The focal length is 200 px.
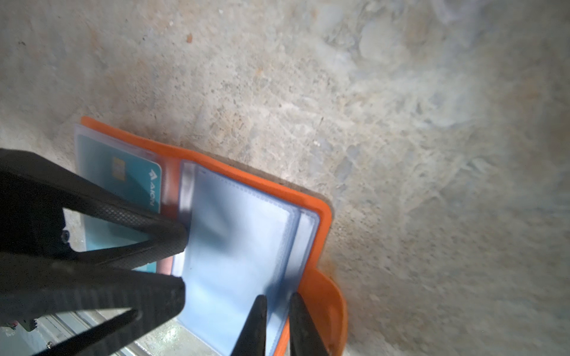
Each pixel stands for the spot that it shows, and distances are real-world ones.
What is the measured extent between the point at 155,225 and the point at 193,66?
0.07 meters

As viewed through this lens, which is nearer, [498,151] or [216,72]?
[498,151]

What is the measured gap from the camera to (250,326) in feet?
0.23

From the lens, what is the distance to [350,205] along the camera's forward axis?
82 mm

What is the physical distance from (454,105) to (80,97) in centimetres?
19.5

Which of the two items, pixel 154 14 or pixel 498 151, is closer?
pixel 498 151

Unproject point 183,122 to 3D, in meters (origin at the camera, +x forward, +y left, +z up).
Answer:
(0.103, 0.047, 0.033)

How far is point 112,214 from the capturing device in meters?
0.09

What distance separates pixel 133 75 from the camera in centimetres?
10.9

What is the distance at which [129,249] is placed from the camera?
10.4cm

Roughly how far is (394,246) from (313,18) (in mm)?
87

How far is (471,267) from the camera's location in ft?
0.23

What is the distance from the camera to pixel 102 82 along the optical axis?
0.12m

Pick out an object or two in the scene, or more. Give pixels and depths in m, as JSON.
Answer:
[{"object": "card holder", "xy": [324, 222], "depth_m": 0.086}, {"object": "table", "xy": [401, 123], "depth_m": 0.070}]

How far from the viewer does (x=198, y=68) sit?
94 millimetres

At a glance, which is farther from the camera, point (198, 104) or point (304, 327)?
point (198, 104)

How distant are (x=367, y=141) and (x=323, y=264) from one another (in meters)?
0.05

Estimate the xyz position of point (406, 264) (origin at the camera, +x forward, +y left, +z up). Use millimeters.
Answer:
(79, -52, -27)
